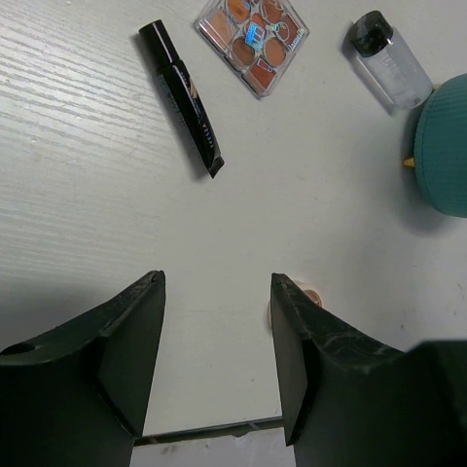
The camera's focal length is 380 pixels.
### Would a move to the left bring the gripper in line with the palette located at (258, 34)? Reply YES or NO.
NO.

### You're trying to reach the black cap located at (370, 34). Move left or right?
Right.

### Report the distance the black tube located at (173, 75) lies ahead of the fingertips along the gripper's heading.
Around 139 millimetres.

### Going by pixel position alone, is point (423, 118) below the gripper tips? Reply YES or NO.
NO.

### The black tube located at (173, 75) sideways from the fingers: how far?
Left by 30 millimetres.

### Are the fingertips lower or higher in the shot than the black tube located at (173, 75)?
Lower.

